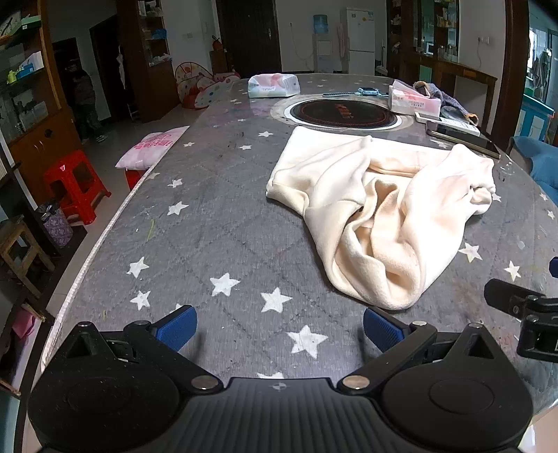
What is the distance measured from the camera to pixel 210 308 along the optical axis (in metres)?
0.188

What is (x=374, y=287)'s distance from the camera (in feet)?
0.541

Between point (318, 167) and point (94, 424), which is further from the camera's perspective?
point (318, 167)

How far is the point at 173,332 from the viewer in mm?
111

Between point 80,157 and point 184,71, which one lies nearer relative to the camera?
point 80,157

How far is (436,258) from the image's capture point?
180mm

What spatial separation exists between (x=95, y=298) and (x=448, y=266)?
13.01 inches

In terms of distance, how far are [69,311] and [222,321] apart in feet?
0.562

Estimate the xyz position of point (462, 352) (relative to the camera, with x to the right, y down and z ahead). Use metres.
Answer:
(0.061, 0.036, 0.065)

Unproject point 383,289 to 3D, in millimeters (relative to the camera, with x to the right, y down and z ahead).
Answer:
(69, 29, 163)

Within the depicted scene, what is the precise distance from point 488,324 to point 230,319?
205mm

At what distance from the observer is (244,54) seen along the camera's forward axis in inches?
144.76

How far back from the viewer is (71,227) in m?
1.305

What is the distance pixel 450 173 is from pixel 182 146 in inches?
17.48

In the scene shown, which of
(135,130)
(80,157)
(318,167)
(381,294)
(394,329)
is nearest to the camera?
(394,329)

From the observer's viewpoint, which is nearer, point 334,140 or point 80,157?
point 334,140

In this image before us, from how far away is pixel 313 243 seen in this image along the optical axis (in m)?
0.227

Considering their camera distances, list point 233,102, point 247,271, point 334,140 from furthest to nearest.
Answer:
1. point 233,102
2. point 334,140
3. point 247,271

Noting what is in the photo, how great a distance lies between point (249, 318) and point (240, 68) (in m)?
4.921

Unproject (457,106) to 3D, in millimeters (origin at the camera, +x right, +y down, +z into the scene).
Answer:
(426, -336, 450)

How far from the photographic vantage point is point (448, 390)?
0.048 metres

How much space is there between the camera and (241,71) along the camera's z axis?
3858 mm

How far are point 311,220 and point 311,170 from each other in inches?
2.71
